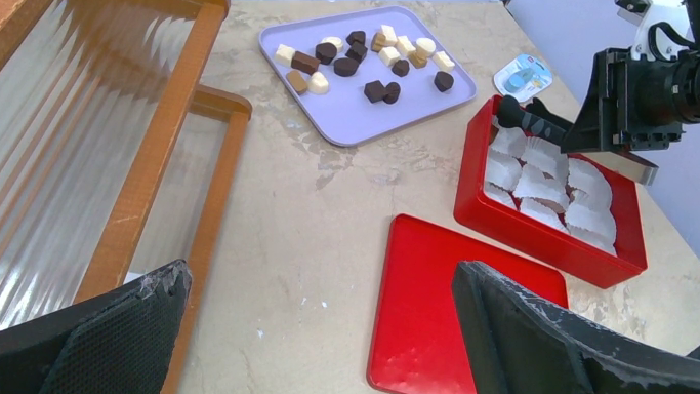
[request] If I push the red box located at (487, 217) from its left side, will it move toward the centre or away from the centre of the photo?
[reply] Away from the centre
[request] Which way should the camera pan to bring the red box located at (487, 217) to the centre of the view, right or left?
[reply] Right
